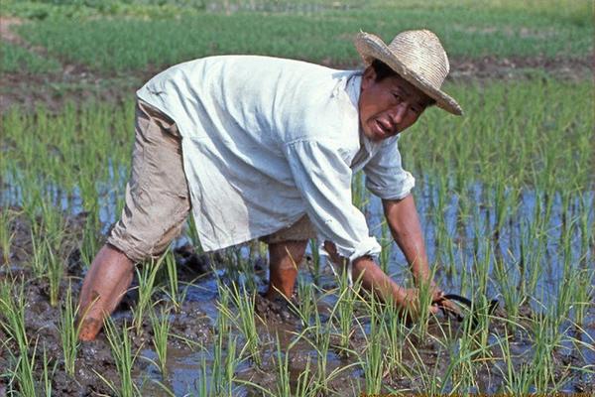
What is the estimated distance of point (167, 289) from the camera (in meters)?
3.93

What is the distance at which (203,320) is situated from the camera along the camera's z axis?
3.68 meters

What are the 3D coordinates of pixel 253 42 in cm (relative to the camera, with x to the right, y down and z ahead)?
(-61, -215, 1376)

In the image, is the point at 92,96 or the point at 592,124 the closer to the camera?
the point at 592,124

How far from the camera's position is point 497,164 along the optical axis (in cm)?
569

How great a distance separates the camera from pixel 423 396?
278 cm

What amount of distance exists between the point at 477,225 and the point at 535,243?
1.35 ft

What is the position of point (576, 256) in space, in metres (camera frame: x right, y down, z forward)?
(1.23, 0.26, 4.43)

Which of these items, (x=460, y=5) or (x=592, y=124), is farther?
(x=460, y=5)

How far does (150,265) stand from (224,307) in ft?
2.06

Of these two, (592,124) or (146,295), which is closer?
(146,295)

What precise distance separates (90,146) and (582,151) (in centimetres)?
292

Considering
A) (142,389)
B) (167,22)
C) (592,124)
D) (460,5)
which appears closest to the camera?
(142,389)

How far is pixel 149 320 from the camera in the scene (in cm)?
362

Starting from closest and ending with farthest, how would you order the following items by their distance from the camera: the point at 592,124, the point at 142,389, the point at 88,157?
the point at 142,389 < the point at 88,157 < the point at 592,124

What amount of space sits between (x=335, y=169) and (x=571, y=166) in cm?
308

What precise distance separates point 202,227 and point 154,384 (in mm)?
643

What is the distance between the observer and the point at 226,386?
279cm

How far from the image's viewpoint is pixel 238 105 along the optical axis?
3.32 meters

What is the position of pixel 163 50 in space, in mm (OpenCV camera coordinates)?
(-1623, -1791, 12086)

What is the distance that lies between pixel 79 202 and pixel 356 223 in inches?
110

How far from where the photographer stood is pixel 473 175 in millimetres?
5562

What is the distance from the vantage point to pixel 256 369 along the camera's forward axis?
3.19 m
